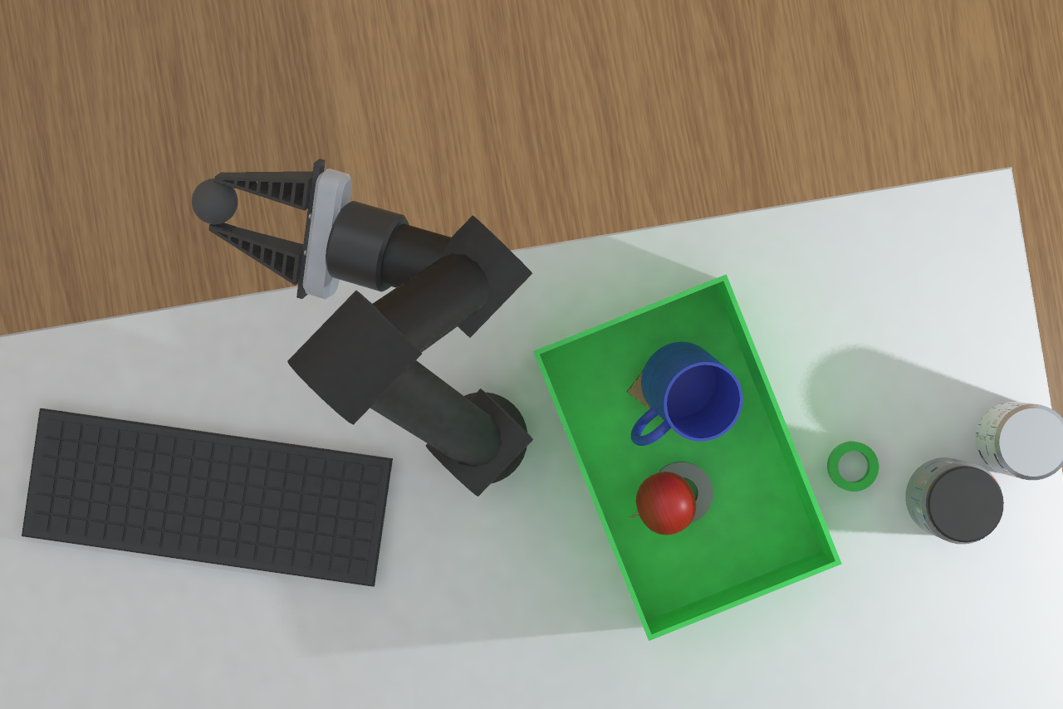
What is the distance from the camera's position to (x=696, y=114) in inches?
133.57

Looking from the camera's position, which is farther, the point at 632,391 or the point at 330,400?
the point at 632,391

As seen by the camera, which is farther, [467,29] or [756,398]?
[467,29]

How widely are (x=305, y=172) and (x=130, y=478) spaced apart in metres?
0.51

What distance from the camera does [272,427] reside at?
2505 millimetres

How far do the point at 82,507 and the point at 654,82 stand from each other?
3.988 ft

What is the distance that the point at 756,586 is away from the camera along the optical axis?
95.63 inches

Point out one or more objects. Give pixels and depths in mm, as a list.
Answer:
- keyboard (207, 497): 2491 mm
- can (1021, 440): 2395 mm

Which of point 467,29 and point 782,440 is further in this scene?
point 467,29

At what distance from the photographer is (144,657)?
250.5 centimetres

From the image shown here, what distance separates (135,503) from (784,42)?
1.30 metres

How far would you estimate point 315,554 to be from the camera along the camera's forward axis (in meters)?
2.49

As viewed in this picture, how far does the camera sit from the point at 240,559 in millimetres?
2491

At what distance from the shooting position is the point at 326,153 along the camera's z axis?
11.131 ft

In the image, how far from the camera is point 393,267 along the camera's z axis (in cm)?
208.2

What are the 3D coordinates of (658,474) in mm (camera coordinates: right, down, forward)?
(125, 118, 2444)

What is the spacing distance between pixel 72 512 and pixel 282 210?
98.0 cm

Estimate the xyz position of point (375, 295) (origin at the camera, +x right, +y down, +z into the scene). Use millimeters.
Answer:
(-157, -60, 2504)
